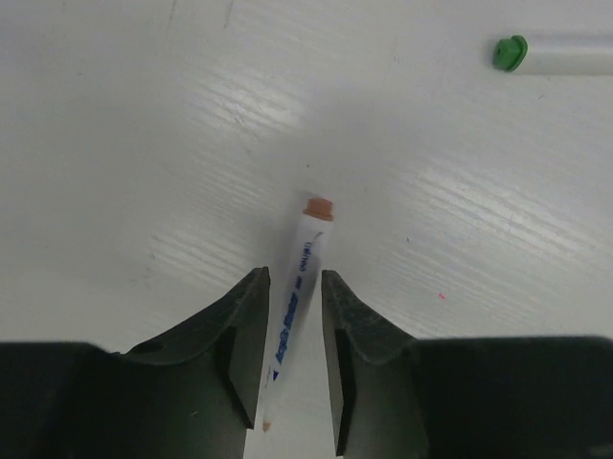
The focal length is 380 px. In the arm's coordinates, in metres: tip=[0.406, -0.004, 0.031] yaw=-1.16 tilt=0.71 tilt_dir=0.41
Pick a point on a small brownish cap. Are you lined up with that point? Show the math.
Small brownish cap: at (318, 207)
Spot straight below the gripper: (295, 266)
Gap right in the image ~ 0.010 m
Gap up in the image ~ 0.026 m
Image right, in the arm's axes = (cos(yaw), sin(yaw)) = (cos(-1.16), sin(-1.16)) = (0.399, -0.917)
Image up, in the arm's axes = (-sin(yaw), cos(yaw)) = (0.917, 0.399)
Move = gap right * image right + gap up * image up = 0.010 * (0.399, -0.917) + 0.026 * (0.917, 0.399) = (0.028, 0.001) m
Goal = tip + move = (0.406, -0.004) + (0.028, 0.001) = (0.434, -0.003) m
Distance to move = sqrt(0.028**2 + 0.001**2) = 0.028 m
Lined up (within 0.02 m)? 0.028 >= 0.02, so no
